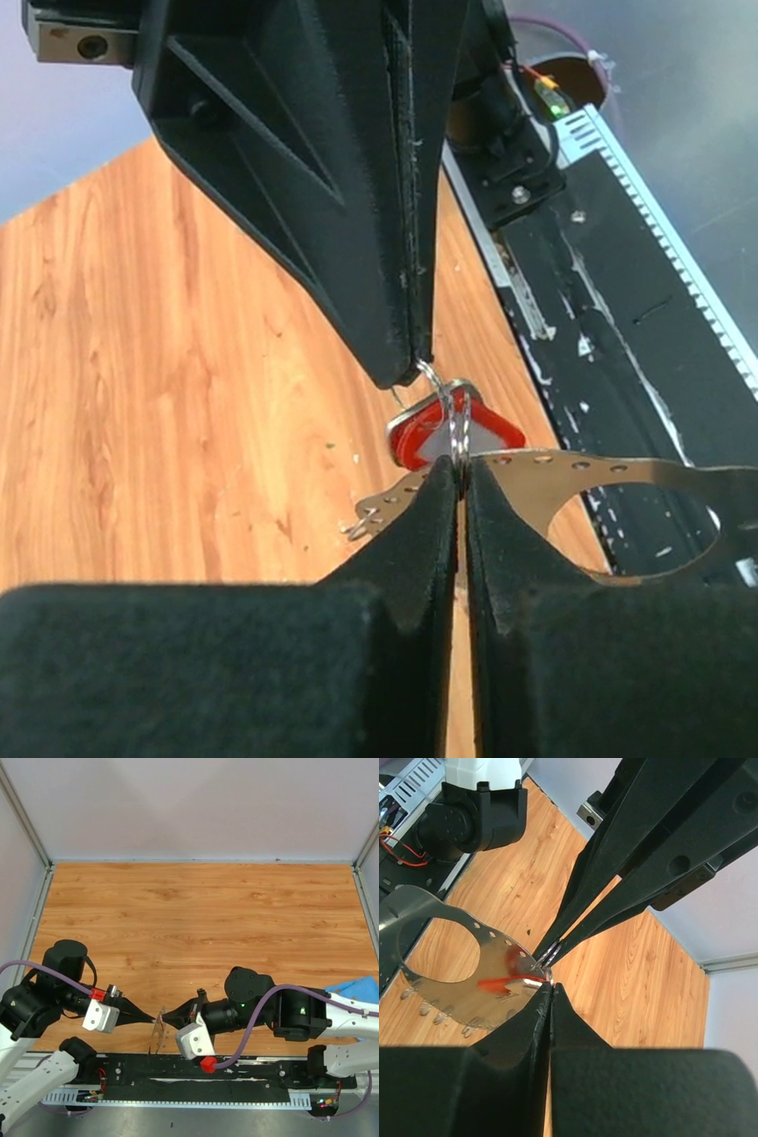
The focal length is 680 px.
> Range to pixel (263, 444)?
A: 2.452 meters
B: 0.539 meters
C: 1.150 meters
B
> 0.089 meters: is pixel (322, 62) farther than that from the camera?
A: No
B: Yes
B
> Along the viewing direction, how far away is pixel (659, 419)?
A: 0.406 meters
B: 1.548 meters
C: 0.208 meters
D: 0.792 meters
A
> I'd like the distance from the camera to pixel (204, 426).
A: 0.574 meters
B: 1.023 meters
C: 1.825 meters
D: 0.322 meters
A
> Estimate how far from the lens pixel (102, 44) is.
A: 0.079 meters
B: 0.512 meters
C: 0.147 meters
D: 0.275 meters
C
> What's the as-the-crow-flies distance from pixel (602, 223) to pixel (322, 62)?
A: 0.598 meters
B: 0.409 meters
B
> Distance from pixel (102, 44) to pixel (291, 444)?
A: 0.397 meters
B: 0.183 meters
A
> What's the depth to pixel (291, 444)?
A: 2.424 meters
B: 1.130 meters
C: 0.526 meters
D: 5.201 meters
C
